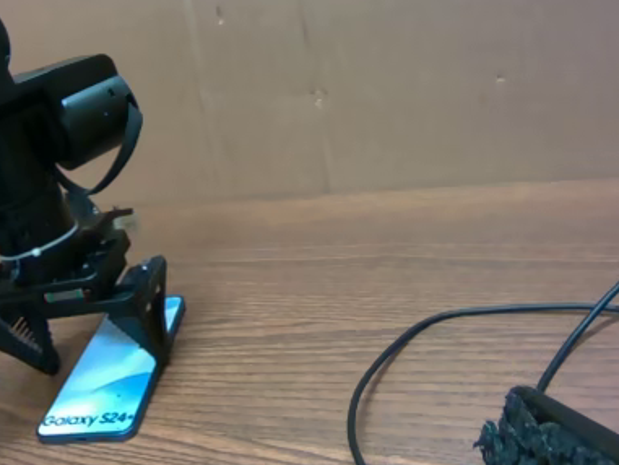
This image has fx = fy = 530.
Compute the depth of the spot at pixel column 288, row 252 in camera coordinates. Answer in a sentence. In this image, the depth of the spot at pixel column 288, row 252 is roughly 54.0 centimeters.
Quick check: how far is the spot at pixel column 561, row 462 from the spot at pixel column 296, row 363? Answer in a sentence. The direct distance between the spot at pixel column 561, row 462 and the spot at pixel column 296, row 363 works out to 31.6 centimeters.
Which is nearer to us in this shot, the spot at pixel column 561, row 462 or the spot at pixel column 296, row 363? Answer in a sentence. Checking the spot at pixel column 561, row 462 against the spot at pixel column 296, row 363, the one with less depth is the spot at pixel column 561, row 462.
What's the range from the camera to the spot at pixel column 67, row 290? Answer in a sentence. In camera coordinates, the spot at pixel column 67, row 290 has a depth of 33.6 centimeters.
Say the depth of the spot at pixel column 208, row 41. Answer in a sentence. The distance between the lens and the spot at pixel column 208, row 41 is 61.1 centimeters.
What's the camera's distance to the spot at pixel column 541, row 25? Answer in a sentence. In camera coordinates, the spot at pixel column 541, row 25 has a depth of 52.6 centimeters.
